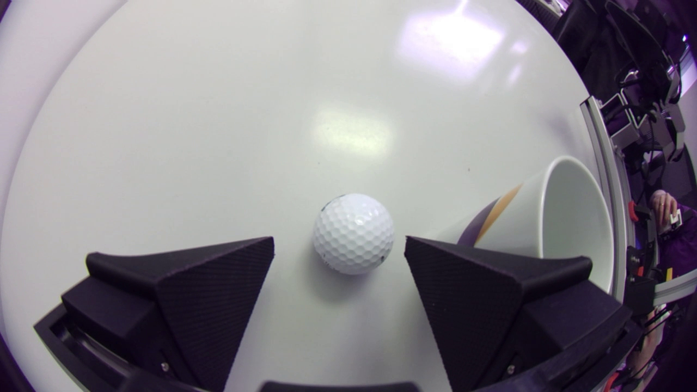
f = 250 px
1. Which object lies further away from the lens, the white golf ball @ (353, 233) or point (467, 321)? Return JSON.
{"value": "white golf ball @ (353, 233)"}
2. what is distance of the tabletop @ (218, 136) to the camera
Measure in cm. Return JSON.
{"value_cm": 16.4}
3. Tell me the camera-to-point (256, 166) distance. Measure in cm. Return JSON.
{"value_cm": 16.0}
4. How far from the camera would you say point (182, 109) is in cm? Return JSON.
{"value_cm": 16.8}
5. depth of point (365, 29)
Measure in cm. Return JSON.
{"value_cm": 22.9}
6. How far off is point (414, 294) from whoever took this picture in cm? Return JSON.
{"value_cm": 14.3}
